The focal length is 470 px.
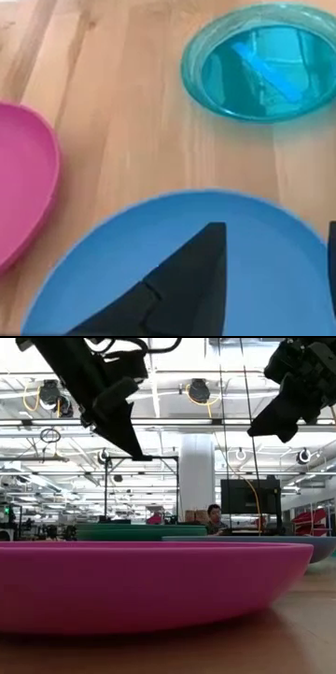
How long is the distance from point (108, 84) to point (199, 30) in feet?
0.333

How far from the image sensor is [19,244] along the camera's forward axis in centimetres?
33.2

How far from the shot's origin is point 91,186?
38.0 centimetres

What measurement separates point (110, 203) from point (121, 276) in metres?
0.070

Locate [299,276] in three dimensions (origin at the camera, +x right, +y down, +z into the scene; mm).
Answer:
(80, 66, 279)

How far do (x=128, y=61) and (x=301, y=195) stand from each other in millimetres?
229

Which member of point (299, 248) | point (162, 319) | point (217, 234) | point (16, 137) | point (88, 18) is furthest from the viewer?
point (88, 18)

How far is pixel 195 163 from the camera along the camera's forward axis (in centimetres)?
36.7

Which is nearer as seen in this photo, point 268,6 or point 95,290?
point 95,290

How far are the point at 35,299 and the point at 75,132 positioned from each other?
0.554ft

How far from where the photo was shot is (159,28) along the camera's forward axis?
0.488 m

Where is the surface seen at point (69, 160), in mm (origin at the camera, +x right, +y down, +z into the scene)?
(-80, -6, 403)

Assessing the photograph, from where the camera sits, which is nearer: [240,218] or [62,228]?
[240,218]

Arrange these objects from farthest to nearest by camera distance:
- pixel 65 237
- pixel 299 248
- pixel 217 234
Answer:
pixel 65 237
pixel 299 248
pixel 217 234

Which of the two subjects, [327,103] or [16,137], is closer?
[327,103]

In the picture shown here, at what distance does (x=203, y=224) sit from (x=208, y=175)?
2.09 inches

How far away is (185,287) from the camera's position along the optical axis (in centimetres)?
7.3

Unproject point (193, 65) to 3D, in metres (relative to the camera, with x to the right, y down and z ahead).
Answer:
(0.024, -0.094, 0.429)

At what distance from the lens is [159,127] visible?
0.400 metres

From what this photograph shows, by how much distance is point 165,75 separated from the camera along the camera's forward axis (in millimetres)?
439

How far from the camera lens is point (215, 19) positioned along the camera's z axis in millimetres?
474

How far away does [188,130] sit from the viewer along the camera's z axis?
39.1cm

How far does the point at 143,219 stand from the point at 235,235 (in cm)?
6.3
